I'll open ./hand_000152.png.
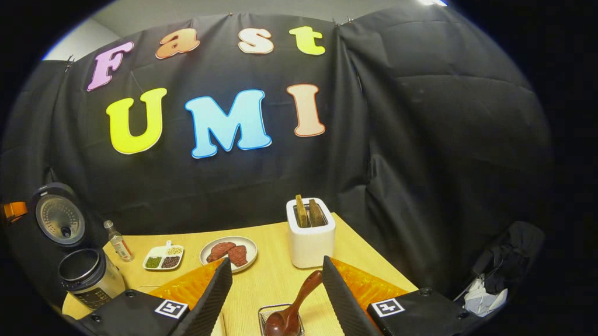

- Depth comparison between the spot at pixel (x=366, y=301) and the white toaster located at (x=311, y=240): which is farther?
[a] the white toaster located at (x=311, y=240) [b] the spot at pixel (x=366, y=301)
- [a] the white toaster located at (x=311, y=240)
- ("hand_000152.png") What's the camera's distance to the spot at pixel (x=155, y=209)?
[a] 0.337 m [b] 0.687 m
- [b] 0.687 m
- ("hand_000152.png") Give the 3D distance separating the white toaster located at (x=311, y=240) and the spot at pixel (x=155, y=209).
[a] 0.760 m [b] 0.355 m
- [a] 0.760 m
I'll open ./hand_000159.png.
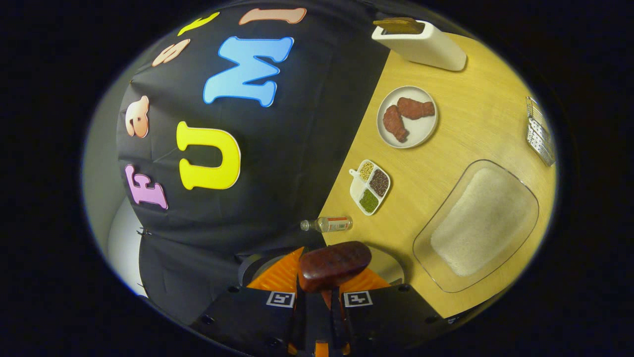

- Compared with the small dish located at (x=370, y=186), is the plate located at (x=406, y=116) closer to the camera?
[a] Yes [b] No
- [a] Yes
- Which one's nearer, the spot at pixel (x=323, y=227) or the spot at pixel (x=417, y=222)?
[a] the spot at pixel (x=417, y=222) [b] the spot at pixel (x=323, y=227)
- [a] the spot at pixel (x=417, y=222)
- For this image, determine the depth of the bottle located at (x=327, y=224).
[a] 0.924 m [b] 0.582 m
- [b] 0.582 m
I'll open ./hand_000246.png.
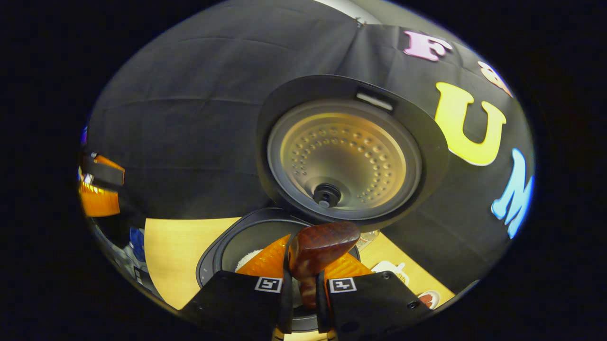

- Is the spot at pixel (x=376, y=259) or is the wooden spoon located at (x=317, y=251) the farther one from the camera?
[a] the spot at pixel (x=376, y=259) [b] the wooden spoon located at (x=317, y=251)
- [a] the spot at pixel (x=376, y=259)
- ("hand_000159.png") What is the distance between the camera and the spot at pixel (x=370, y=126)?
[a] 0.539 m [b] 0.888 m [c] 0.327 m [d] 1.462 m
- [a] 0.539 m
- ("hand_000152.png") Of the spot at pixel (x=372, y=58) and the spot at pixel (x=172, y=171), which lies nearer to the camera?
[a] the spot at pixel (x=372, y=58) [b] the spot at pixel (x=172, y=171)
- [b] the spot at pixel (x=172, y=171)
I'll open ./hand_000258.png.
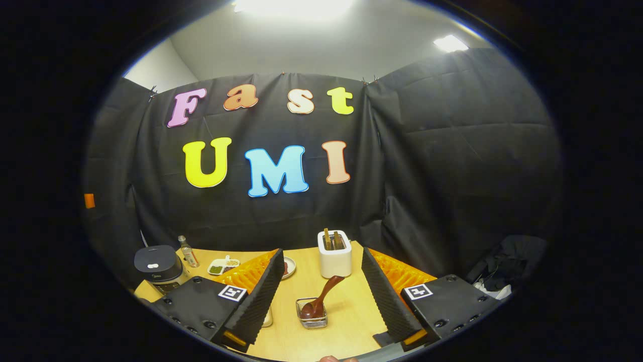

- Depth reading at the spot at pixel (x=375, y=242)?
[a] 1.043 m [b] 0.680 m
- [a] 1.043 m
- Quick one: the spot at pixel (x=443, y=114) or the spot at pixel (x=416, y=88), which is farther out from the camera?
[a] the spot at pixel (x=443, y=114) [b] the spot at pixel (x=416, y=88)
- [b] the spot at pixel (x=416, y=88)
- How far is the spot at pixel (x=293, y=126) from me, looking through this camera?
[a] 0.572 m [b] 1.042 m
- [b] 1.042 m
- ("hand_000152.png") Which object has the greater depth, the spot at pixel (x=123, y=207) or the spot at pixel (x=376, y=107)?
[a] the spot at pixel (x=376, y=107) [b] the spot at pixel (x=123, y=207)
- [a] the spot at pixel (x=376, y=107)
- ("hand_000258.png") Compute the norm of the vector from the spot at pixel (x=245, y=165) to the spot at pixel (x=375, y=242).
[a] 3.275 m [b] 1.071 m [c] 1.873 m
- [b] 1.071 m
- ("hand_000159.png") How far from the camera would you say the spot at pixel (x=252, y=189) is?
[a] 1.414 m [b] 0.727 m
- [b] 0.727 m
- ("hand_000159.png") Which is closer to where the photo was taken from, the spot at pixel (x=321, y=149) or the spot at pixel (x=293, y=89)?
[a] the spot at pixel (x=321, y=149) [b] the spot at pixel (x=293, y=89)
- [b] the spot at pixel (x=293, y=89)
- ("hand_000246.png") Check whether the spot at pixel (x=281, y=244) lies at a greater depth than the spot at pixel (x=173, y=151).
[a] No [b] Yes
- [a] No
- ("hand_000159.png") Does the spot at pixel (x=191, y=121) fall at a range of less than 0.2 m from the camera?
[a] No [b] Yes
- [a] No
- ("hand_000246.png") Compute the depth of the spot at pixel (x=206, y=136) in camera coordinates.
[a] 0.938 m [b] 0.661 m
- [b] 0.661 m
